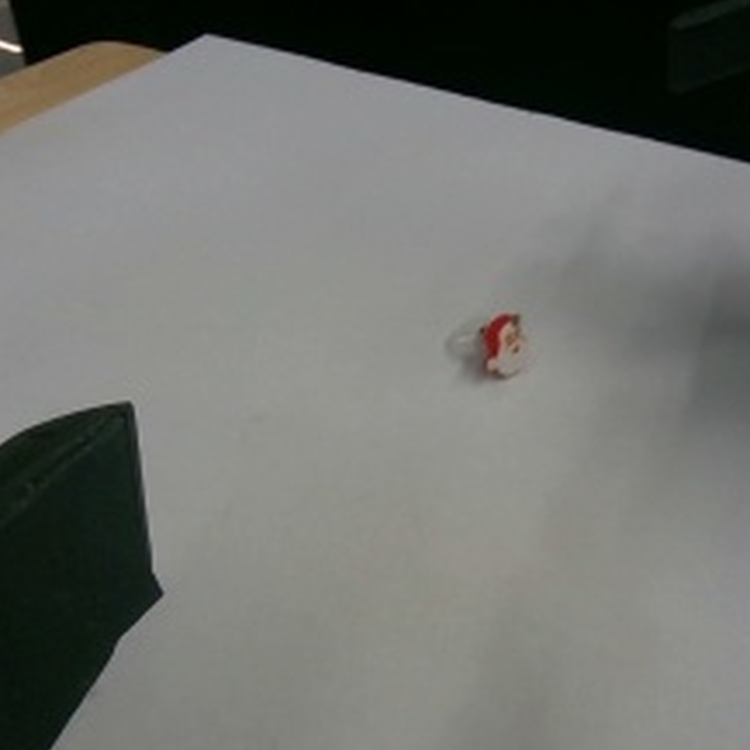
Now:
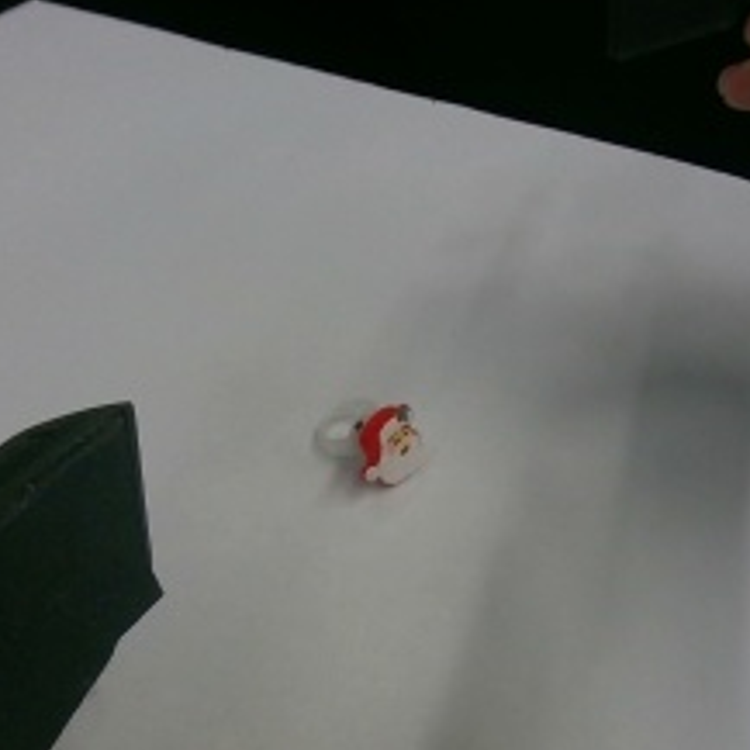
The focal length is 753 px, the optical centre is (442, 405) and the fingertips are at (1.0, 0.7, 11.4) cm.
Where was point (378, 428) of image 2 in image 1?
[497, 330]
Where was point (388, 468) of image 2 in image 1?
[504, 361]
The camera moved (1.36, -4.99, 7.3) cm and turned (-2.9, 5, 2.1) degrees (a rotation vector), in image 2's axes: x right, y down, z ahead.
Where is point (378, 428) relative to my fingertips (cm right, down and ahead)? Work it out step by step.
In image 1: (497, 330)
Lens distortion: small
Without the rotation = (497, 330) rotated by (2.9, -5, -2.1) degrees = (428, 291)
Parallax in y = 291 - 428 = -137 px
Pixels from centre = 291 - 405 = -114 px
Depth = (focal length * move down - pixels from centre * move ahead) / parallax = (753 * (-4.99) - (-114) * 7.3) / (-137) = (-3757.47 - (-832.2)) / (-137) = -2925.27 / (-137) = 21.4 cm
Right of the camera = (x - centre x) * depth / focal length = (378 - 442) * 21.4 / 753 = -1.8 cm
Down from the camera = (y - centre y) * depth / focal length = (428 - 405) * 21.4 / 753 = 0.7 cm
From the fingertips = (right, down, depth) - fingertips = (-1.8, 0.7, 21.4) - (1.0, 0.7, 11.4) = (-2.8, 0.0, 10.0) cm
Between the fingers? no
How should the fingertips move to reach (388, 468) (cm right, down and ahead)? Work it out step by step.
In image 1: (504, 361)
Lens distortion: small
Without the rotation = (504, 361) rotated by (2.9, -5, -2.1) degrees = (436, 322)
Parallax in y = 322 - 468 = -146 px
Pixels from centre = 322 - 405 = -83 px
Depth = (focal length * move down - pixels from centre * move ahead) / parallax = (753 * (-4.99) - (-83) * 7.3) / (-146) = (-3757.47 - (-605.9)) / (-146) = -3151.57 / (-146) = 21.6 cm
Right of the camera = (x - centre x) * depth / focal length = (388 - 442) * 21.6 / 753 = -1.5 cm
Down from the camera = (y - centre y) * depth / focal length = (468 - 405) * 21.6 / 753 = 1.8 cm
From the fingertips = (right, down, depth) - fingertips = (-1.5, 1.8, 21.6) - (1.0, 0.7, 11.4) = (-2.5, 1.1, 10.2) cm
Between the fingers? no
